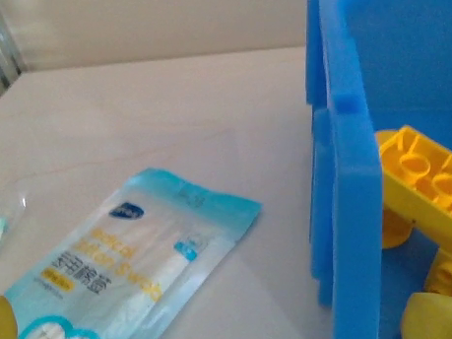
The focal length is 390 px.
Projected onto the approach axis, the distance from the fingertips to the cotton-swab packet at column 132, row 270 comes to 92 mm.
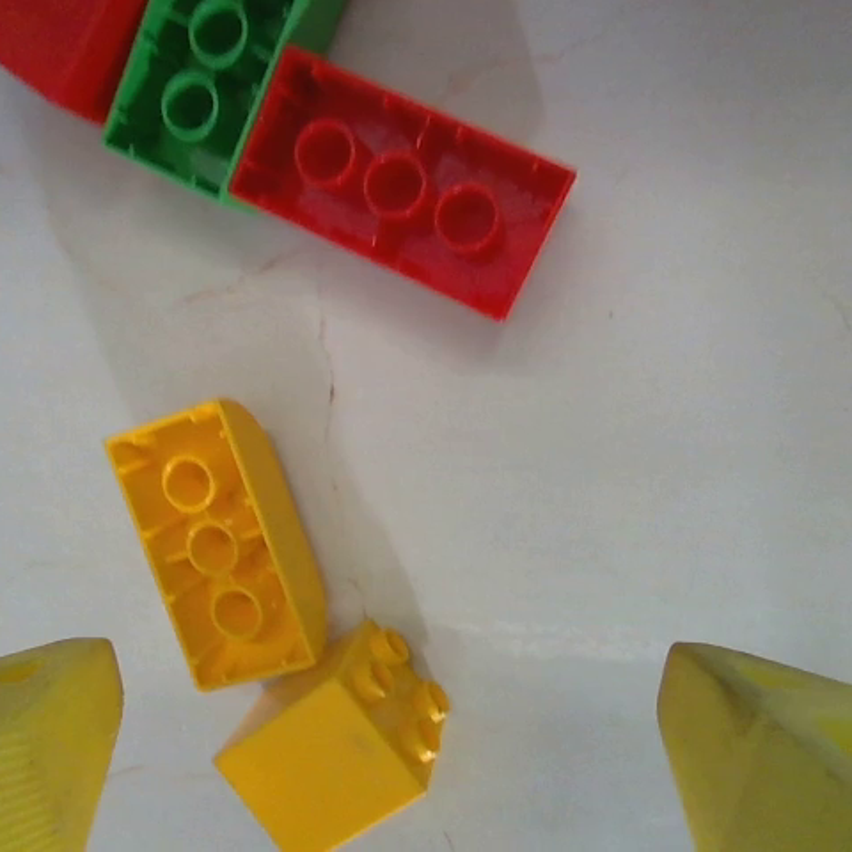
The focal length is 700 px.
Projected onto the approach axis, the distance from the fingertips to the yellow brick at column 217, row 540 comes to 64 mm.
